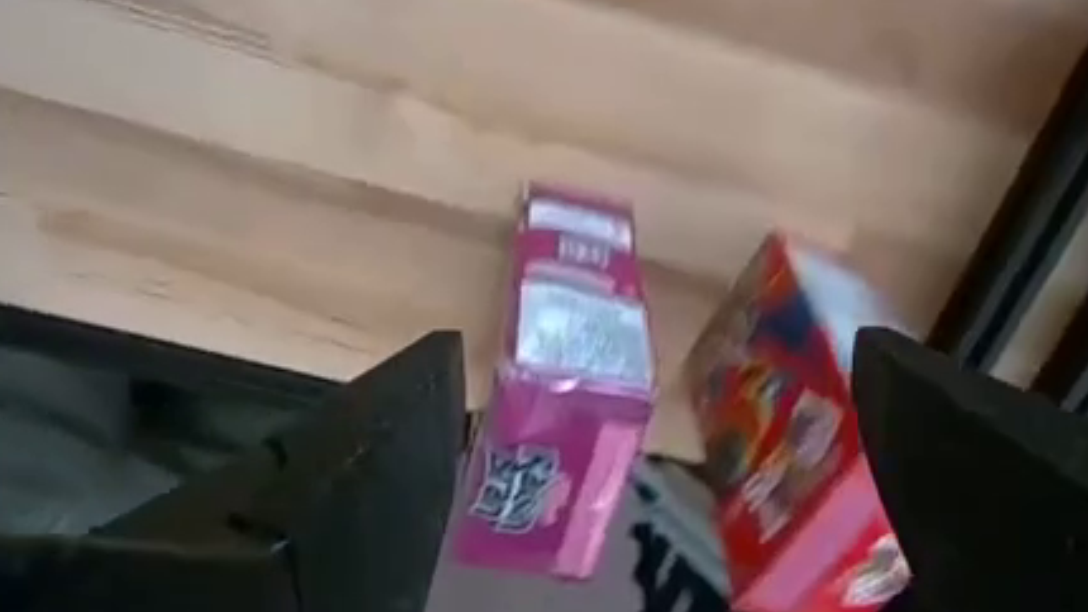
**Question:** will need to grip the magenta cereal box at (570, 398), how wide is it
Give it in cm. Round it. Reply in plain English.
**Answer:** The physical width of the magenta cereal box at (570, 398) comes out to 4 cm.

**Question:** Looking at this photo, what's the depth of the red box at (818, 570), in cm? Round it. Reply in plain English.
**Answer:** From the lens, the red box at (818, 570) is about 23 cm away.

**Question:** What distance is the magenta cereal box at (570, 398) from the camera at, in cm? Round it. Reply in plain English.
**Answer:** The magenta cereal box at (570, 398) lies at roughly 21 cm from the camera.

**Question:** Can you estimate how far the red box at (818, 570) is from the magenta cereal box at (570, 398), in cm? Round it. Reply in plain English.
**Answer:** A straight line from the magenta cereal box at (570, 398) to the red box at (818, 570) would be 9 cm long.

